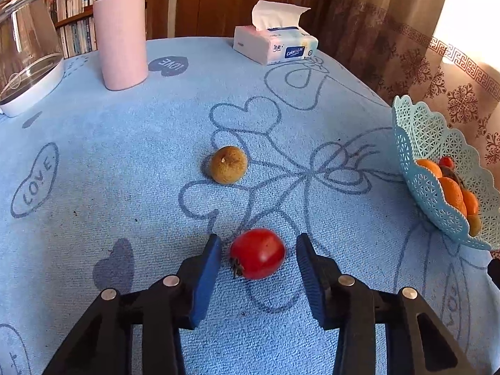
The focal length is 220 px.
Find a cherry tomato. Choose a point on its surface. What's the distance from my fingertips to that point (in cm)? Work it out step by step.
Where the fingertips would meet: pixel (258, 239), depth ≈ 13.1 cm
Cherry tomato: pixel (257, 252), depth ≈ 10.5 cm
Ahead = object depth - fingertip depth = 10.5 - 13.1 = -2.6 cm
Right of the fingertips ≈ 0.0 cm
Down from the fingertips ≈ 0.0 cm
Distance = sqrt(ahead^2 + right^2 + down^2) = sqrt((-2.6)^2 + 0.0^2 + 0.0^2) = 2.6 cm
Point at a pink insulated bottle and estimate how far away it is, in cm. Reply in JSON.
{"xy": [123, 34], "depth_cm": 16.6}
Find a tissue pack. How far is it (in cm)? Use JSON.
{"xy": [275, 38], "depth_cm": 27.8}
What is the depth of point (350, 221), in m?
0.15
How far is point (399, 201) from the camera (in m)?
0.18
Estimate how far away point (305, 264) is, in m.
0.10
